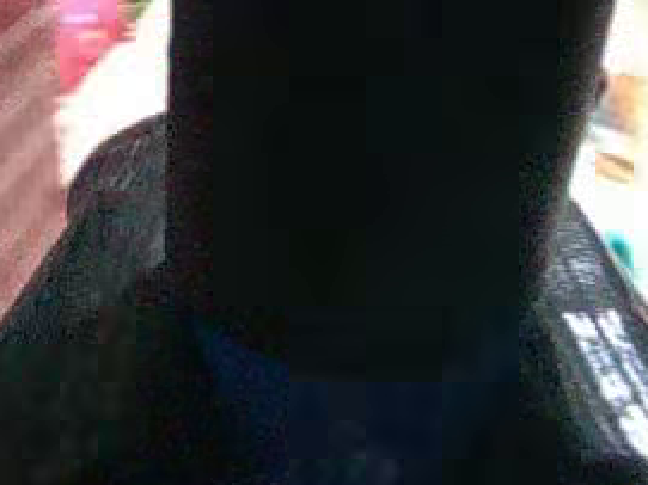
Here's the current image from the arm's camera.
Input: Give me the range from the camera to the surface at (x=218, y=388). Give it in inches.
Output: 2.5in
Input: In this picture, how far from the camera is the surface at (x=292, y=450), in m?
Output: 0.065m
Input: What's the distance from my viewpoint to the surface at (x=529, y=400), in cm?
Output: 6.3cm
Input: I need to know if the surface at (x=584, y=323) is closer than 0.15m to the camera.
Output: Yes
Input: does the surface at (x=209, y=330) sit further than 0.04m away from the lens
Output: Yes
